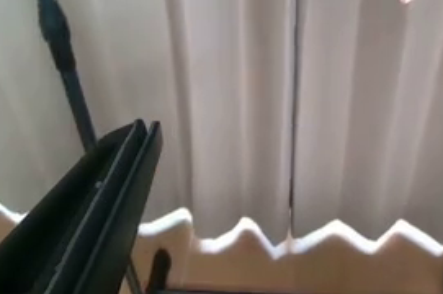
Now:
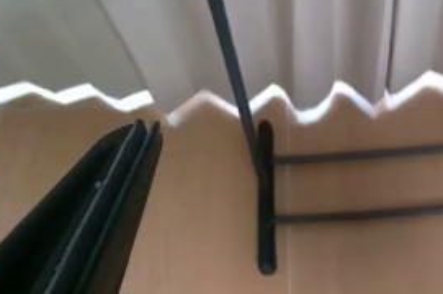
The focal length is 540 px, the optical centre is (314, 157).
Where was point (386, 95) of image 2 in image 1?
[290, 238]
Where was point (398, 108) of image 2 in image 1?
[302, 254]
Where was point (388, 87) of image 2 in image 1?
[292, 228]
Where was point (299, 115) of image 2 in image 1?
[201, 247]
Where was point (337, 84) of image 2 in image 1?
[244, 220]
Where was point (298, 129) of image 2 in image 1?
[197, 263]
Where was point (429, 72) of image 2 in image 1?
[335, 220]
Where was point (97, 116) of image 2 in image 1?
out of view
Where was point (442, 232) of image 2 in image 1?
out of view
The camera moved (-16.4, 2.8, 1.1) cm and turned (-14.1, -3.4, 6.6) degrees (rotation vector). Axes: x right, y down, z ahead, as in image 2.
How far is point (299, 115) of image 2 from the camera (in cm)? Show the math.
In image 1: (201, 247)
Lens distortion: small
Without the rotation = (201, 247) rotated by (14.1, 3.4, -6.6) degrees = (239, 123)
Disparity in x = 239 - 299 = -60 px
Pixels from centre = 239 - 314 = -75 px
Depth = (focal length · move right - pixels from centre · move ahead) / disparity = (540 · (-16.4) - (-75) · 1.1) / (-60) = (-8856 - (-82.5)) / (-60) = -8773.5 / (-60) = 146.2 cm
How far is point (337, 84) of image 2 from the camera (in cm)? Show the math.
In image 1: (244, 220)
Lens distortion: small
Without the rotation = (244, 220) rotated by (14.1, 3.4, -6.6) degrees = (276, 92)
Disparity in x = 276 - 337 = -61 px
Pixels from centre = 276 - 314 = -38 px
Depth = (focal length · move right - pixels from centre · move ahead) / disparity = (540 · (-16.4) - (-38) · 1.1) / (-61) = (-8856 - (-41.8)) / (-61) = -8814.2 / (-61) = 144.5 cm
